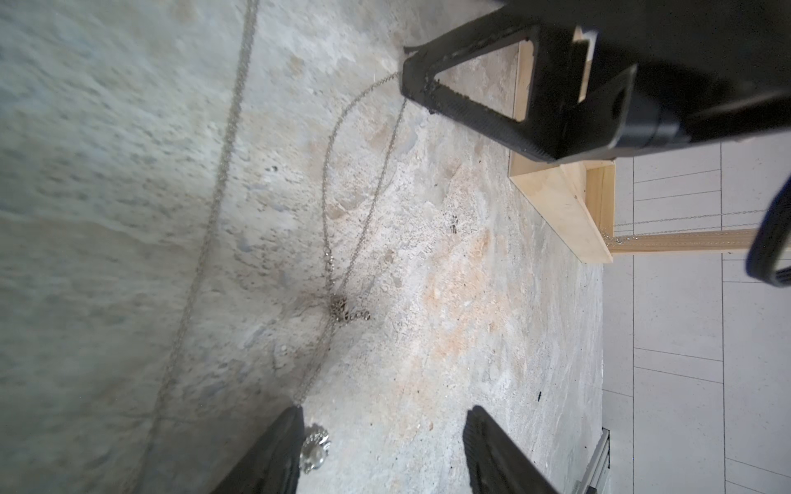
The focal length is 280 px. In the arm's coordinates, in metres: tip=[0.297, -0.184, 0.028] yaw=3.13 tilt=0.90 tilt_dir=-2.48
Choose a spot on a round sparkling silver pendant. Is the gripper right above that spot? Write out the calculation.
Round sparkling silver pendant: pixel (314, 444)
Going straight down, the gripper lands at: (341, 393)
Gap right in the picture ~ -0.013 m
Gap up in the picture ~ -0.014 m
Picture right, in the arm's axes = (cos(yaw), sin(yaw)) = (cos(3.13), sin(3.13)) = (-1.000, 0.012)
Picture up, in the arm's axes = (-sin(yaw), cos(yaw)) = (-0.012, -1.000)
Move = gap right * picture right + gap up * picture up = -0.013 * (-1.000, 0.012) + (-0.014) * (-0.012, -1.000) = (0.013, 0.014) m
New position = tip + move = (0.297, -0.184) + (0.013, 0.014) = (0.310, -0.170) m
Distance to move = sqrt(0.013**2 + 0.014**2) = 0.019 m
Lined up (within 0.02 m)? 0.019 < 0.02, so yes
